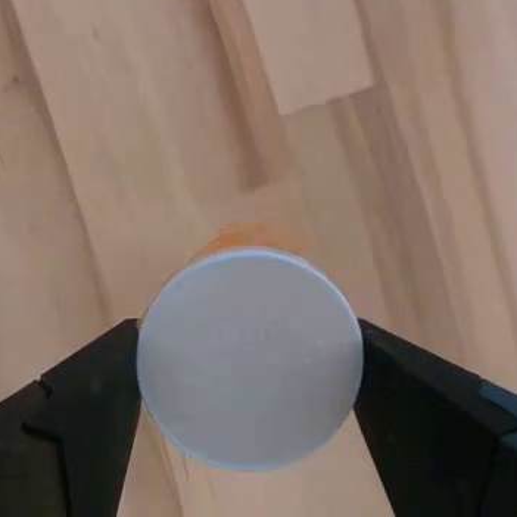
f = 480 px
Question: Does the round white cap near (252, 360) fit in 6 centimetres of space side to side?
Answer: Yes.

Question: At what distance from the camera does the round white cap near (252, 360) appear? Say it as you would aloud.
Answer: Nine centimetres.

